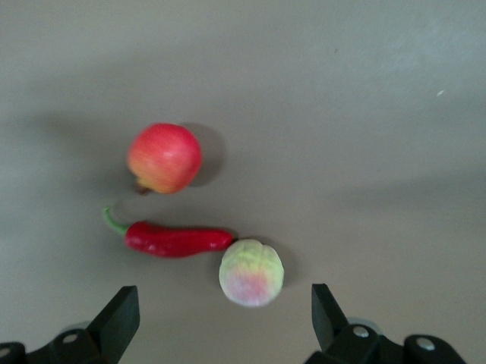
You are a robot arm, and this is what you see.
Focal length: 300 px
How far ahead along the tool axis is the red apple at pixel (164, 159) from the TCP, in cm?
Roughly 14.2 cm ahead of the tips.

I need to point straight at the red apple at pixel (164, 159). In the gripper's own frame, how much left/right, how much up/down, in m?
The gripper should go 0.069 m left and 0.068 m up.

